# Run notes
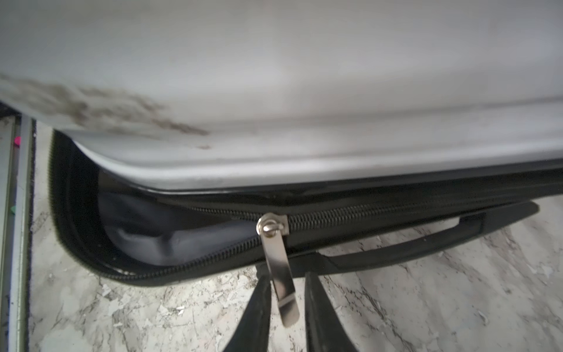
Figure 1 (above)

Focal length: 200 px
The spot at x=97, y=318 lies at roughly 18.4 cm from the camera.
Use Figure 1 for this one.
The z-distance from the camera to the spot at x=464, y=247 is 21.4 cm.
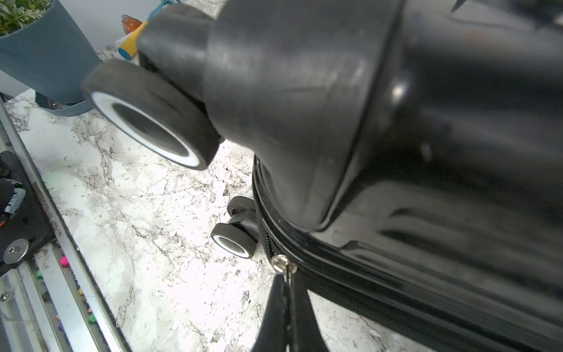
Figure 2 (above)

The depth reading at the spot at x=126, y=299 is 23.7 cm.
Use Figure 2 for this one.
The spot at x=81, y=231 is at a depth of 27.4 cm.
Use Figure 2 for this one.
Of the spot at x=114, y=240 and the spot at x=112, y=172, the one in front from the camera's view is the spot at x=114, y=240.
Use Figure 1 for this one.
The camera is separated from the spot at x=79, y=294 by 19.0 cm.
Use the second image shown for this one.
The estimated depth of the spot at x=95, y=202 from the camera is 29.2 cm.
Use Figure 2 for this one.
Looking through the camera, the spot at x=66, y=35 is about 32.7 cm away.
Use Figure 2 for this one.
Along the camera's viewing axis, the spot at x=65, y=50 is 33.0 cm out.
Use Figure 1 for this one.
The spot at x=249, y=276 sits 19.8 cm from the camera.
